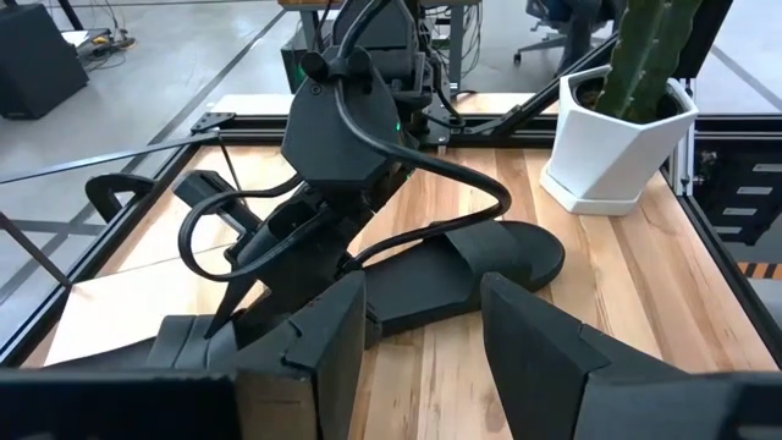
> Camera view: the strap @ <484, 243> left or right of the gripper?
right
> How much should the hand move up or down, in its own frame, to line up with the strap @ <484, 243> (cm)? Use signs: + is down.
10.0
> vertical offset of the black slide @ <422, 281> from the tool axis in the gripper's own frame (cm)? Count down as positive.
14.2
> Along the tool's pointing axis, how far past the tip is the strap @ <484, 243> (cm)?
27.1
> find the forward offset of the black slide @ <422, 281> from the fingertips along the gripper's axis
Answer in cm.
27.1
